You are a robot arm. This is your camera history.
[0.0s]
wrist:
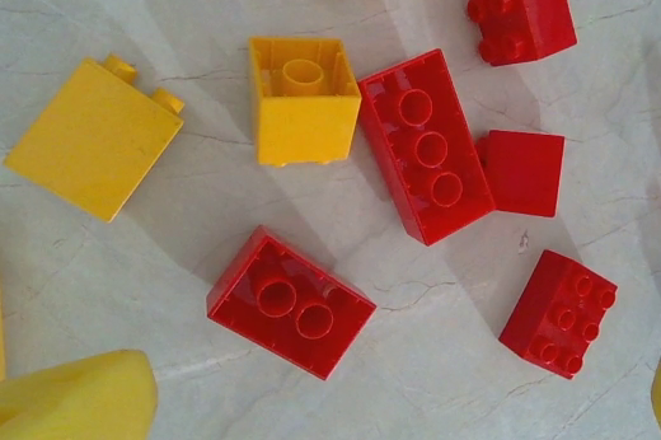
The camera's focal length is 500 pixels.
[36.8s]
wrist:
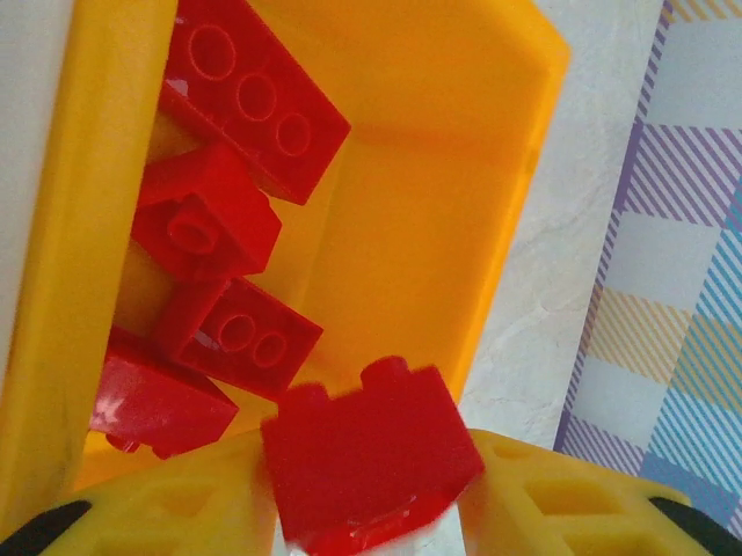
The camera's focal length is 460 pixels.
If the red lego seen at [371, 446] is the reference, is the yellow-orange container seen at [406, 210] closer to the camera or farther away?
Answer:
farther
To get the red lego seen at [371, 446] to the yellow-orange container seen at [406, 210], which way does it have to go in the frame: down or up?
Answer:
up
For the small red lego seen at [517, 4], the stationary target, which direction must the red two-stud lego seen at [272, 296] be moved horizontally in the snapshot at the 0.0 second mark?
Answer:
right
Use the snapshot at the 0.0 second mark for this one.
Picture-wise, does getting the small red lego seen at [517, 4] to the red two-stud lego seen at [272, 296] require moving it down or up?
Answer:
down
